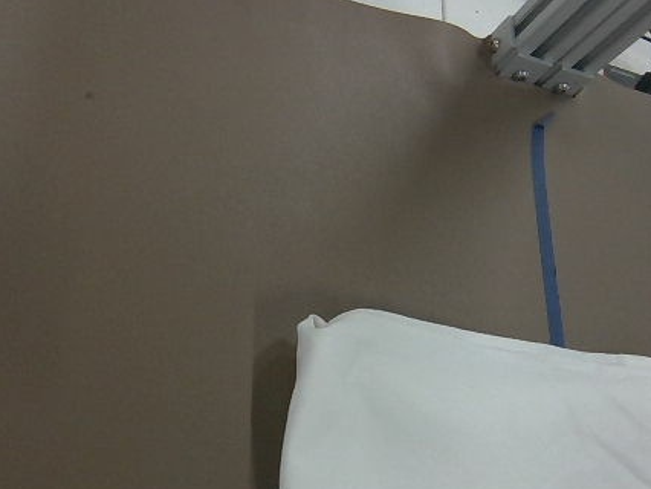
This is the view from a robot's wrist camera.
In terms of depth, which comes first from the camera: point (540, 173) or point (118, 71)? Point (118, 71)
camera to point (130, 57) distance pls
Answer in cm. Approx. 37.5 cm
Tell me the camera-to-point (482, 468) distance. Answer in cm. Approx. 36.2 cm
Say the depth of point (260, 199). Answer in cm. Approx. 37.3 cm
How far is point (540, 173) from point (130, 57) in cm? Approx. 26.0 cm
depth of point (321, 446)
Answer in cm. Approx. 33.0 cm
